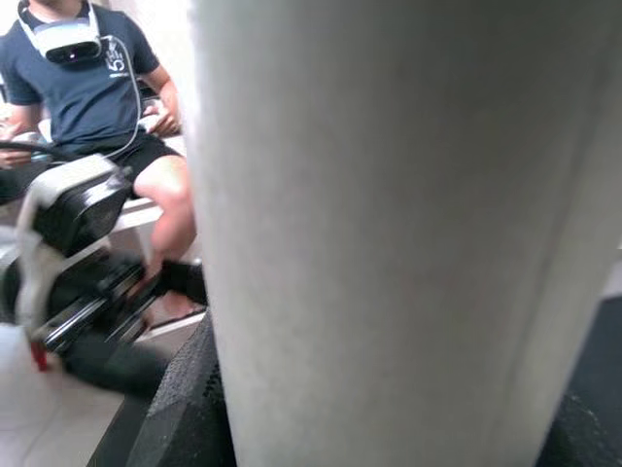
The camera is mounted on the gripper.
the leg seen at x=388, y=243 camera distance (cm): 4.7
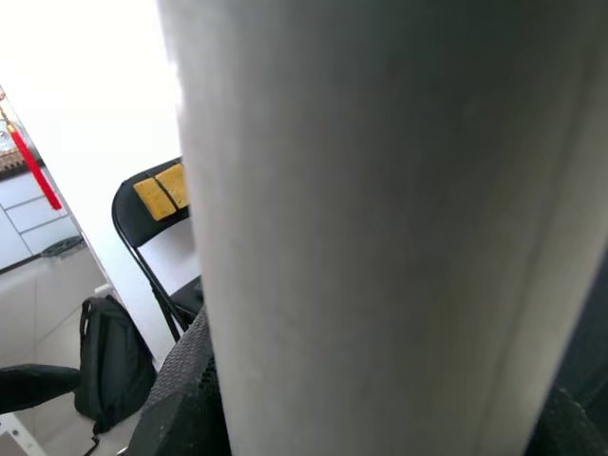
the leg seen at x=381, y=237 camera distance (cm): 4.4
